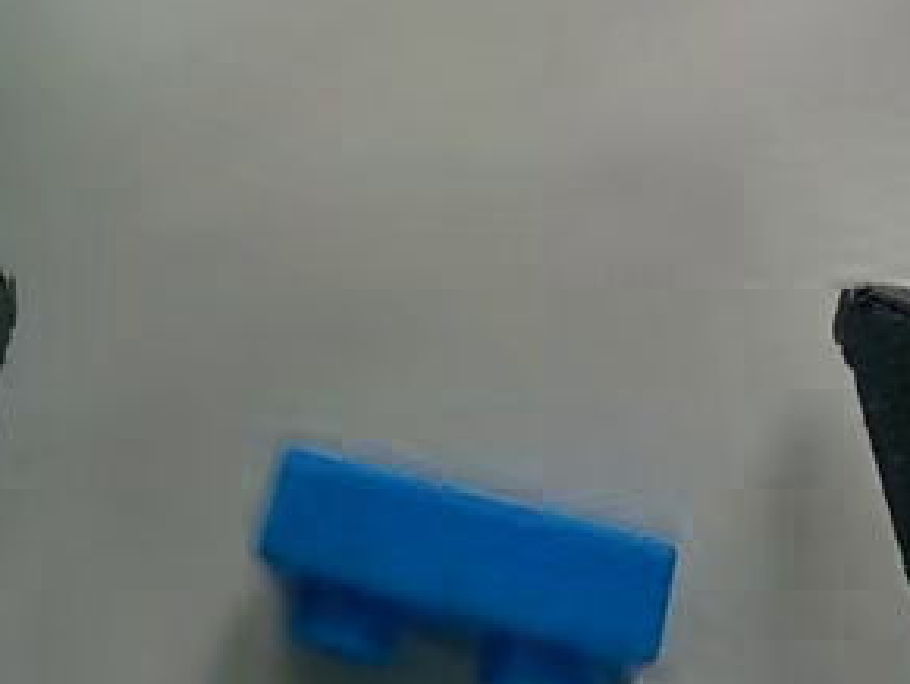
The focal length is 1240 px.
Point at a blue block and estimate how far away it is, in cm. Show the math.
Position in the image: (472, 578)
Edges: (259, 542), (660, 645)
Span in the image = √((660 - 259)² + (645 - 542)²) = 414 px
Physical span ≈ 3.2 cm
Distance from the camera = focal length · physical span / span in the image = 1240 · 3.2 / 414 = 9.6 cm
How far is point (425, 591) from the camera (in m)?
0.096
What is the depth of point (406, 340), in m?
0.116
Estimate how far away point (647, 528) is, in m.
0.106
